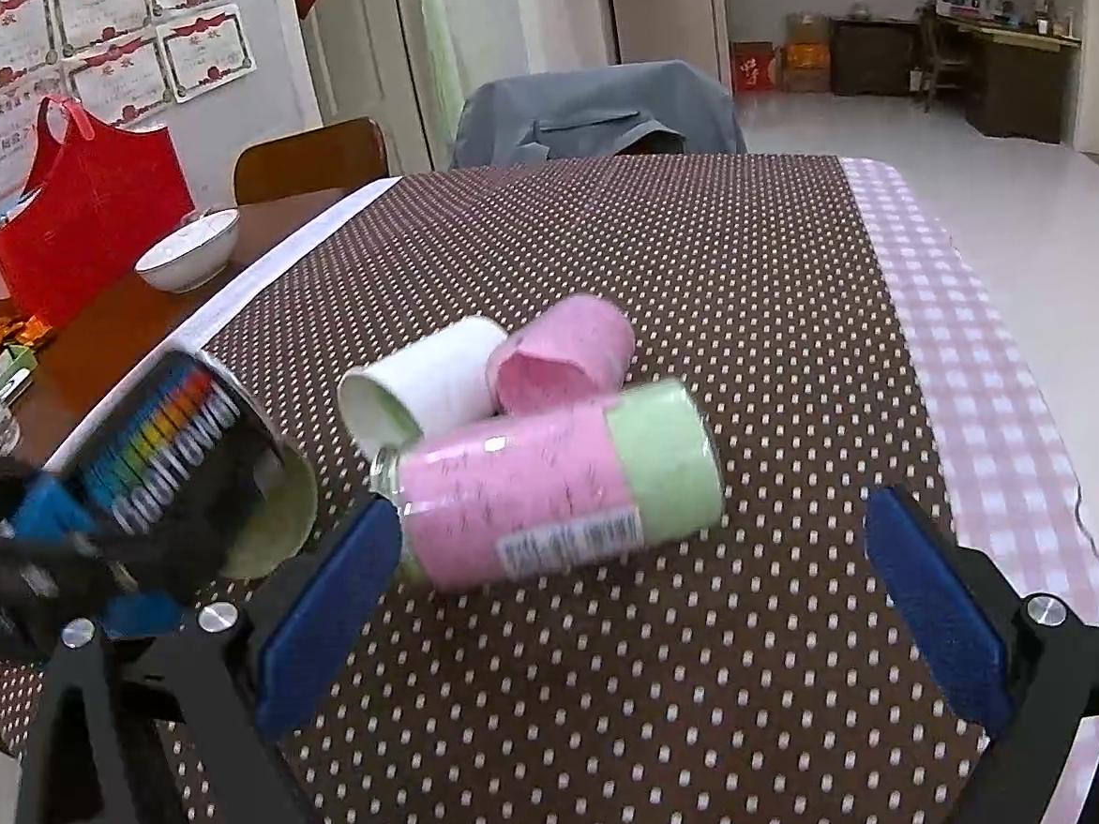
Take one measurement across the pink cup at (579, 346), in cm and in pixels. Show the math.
True span ≈ 8.1 cm
Edges: (487, 371), (634, 333)
Apparent span = √((634 − 487)² + (371 − 333)²) = 152 px
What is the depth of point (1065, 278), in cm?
164.2
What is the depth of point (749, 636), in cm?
19.8
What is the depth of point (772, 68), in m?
4.26
